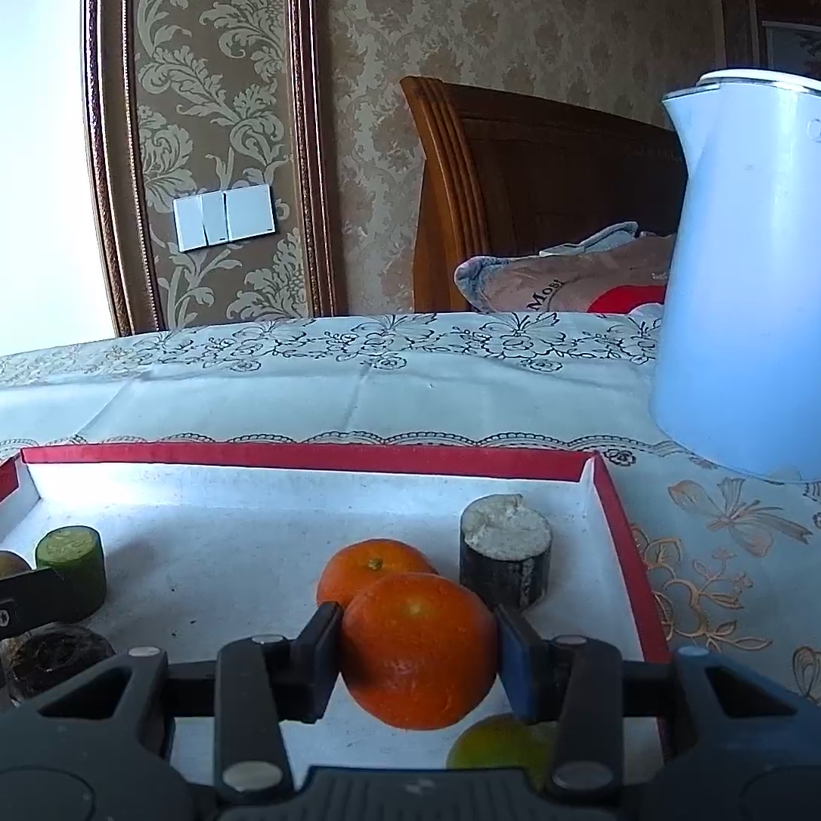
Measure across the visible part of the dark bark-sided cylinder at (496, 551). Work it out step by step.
Actual size: about 3.2 cm
Edges: (459, 550), (550, 553)
Size in pixels = sqrt((550 - 459)^2 + (553 - 550)^2) = 91 px
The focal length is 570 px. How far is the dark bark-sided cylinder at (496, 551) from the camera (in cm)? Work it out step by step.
Depth = focal length * actual size / size in pixels = 570 * 3.2 / 91 = 20.0 cm
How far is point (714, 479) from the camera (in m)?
0.279
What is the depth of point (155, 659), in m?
0.082
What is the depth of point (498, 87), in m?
1.136
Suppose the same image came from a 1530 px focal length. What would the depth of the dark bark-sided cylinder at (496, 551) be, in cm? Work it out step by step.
Depth = focal length * actual size / size in pixels = 1530 * 3.2 / 91 = 53.8 cm
